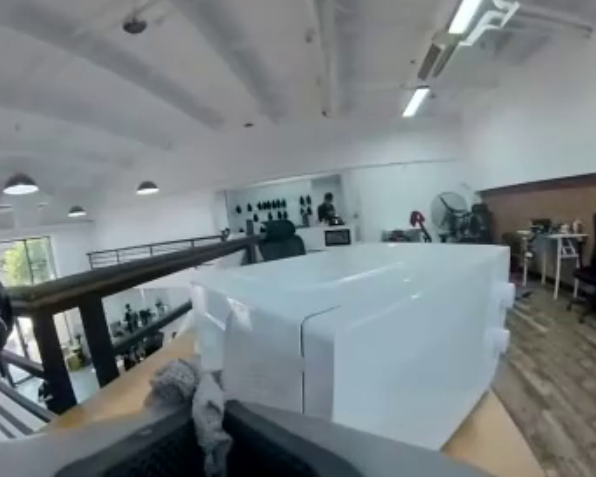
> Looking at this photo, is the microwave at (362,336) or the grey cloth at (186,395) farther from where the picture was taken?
the microwave
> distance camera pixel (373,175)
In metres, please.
5.76m
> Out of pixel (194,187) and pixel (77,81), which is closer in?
pixel (77,81)
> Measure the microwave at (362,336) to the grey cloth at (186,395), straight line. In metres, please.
0.12m
